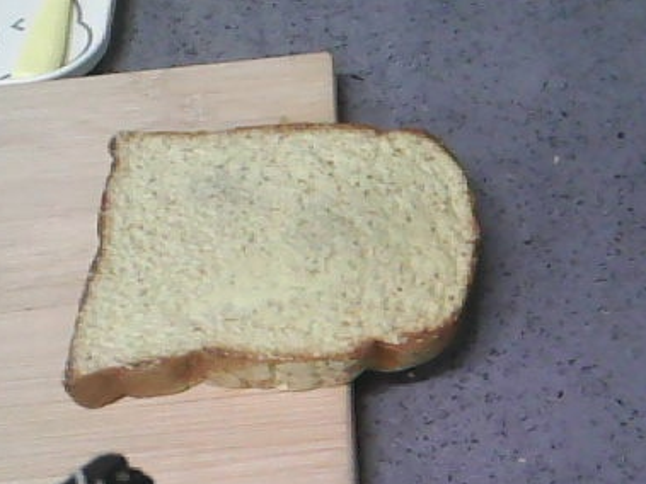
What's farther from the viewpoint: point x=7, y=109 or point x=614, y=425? It would be point x=7, y=109.
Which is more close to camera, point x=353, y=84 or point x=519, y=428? Looks like point x=519, y=428.
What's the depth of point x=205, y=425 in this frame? Somewhere near 28.8 centimetres.
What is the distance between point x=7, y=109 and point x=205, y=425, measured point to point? It comes to 19.3 centimetres.
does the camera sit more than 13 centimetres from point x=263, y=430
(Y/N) Y
